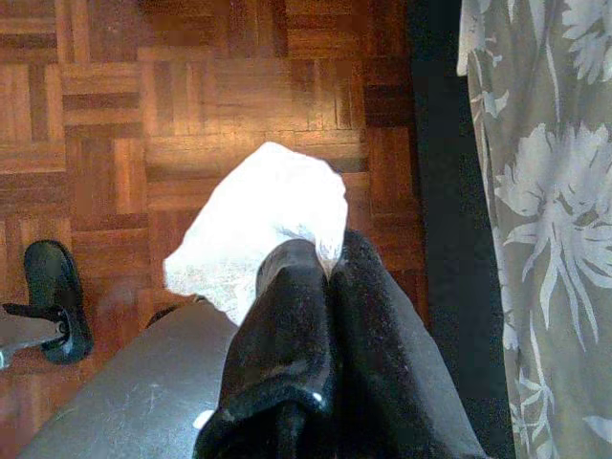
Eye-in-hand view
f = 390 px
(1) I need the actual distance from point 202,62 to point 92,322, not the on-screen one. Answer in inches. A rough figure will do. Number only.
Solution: 19
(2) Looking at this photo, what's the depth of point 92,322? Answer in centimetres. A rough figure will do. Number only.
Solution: 64
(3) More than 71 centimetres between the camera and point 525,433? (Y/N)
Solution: N.
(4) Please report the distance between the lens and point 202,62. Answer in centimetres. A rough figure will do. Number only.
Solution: 65
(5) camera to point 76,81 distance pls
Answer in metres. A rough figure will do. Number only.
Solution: 0.64
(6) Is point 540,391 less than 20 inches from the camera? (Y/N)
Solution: Y.
